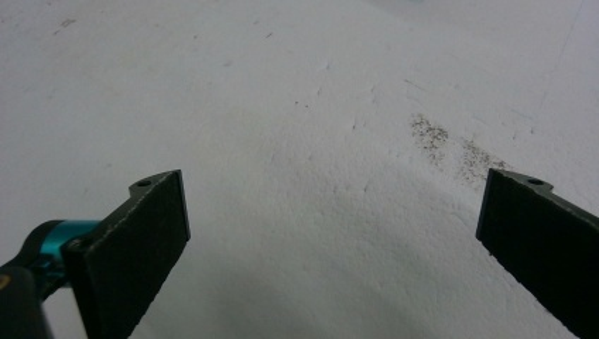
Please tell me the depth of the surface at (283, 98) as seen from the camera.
16.1cm
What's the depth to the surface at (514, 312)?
11.4cm
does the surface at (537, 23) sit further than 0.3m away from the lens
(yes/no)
no
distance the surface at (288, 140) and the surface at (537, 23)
17.3cm
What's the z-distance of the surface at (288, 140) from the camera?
14.9cm
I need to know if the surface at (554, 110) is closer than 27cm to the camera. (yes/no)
yes
